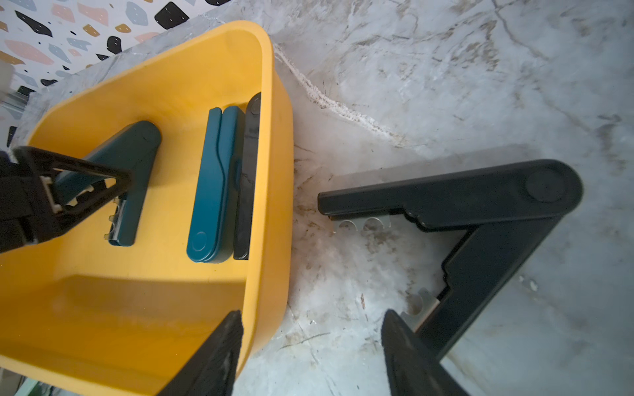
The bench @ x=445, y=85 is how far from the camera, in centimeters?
17.6 centimeters.
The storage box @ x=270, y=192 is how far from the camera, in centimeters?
13.1 centimeters.
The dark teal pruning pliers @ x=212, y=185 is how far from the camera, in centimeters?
19.5 centimeters.
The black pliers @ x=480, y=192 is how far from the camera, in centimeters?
12.5 centimeters.
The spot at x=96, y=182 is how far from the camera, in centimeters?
21.6 centimeters.
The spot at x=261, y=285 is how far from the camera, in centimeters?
11.3 centimeters.
